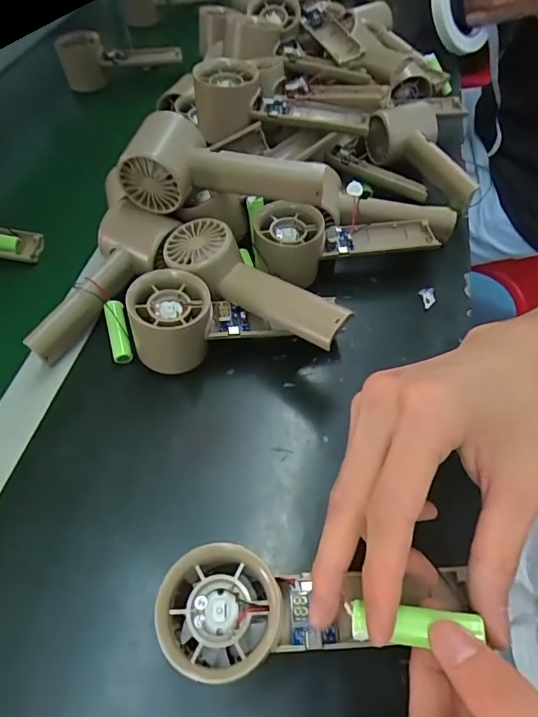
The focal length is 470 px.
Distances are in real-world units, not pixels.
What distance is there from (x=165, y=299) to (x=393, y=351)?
0.19m

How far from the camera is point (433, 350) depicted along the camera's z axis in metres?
0.39

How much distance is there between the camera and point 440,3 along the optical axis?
575mm

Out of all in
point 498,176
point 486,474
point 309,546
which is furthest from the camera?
point 498,176

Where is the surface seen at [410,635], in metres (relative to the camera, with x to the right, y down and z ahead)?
(0.056, 0.109, 0.187)

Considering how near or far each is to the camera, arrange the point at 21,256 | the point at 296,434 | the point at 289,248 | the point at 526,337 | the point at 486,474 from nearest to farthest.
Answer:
the point at 486,474 < the point at 526,337 < the point at 296,434 < the point at 289,248 < the point at 21,256

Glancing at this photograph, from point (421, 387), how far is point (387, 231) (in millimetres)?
263

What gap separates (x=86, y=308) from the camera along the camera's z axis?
1.175ft

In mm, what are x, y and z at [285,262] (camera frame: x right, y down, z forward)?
(14, -80, 394)

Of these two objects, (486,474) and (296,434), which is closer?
(486,474)

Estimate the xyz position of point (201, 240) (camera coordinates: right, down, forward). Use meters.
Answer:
(-0.052, -0.090, 0.364)

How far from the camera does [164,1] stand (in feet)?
2.78

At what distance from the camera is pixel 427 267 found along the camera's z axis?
43.8 cm

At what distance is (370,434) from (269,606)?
0.10 m

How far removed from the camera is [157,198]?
37.4 centimetres

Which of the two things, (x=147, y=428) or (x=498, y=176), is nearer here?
(x=147, y=428)

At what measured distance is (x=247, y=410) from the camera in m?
0.35

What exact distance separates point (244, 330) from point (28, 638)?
0.748ft

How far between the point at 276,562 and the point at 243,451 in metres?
0.07

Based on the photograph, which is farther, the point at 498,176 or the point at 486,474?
the point at 498,176

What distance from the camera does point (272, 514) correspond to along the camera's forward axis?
297 mm

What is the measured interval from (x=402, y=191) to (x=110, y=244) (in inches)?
11.18

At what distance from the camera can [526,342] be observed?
23.4cm
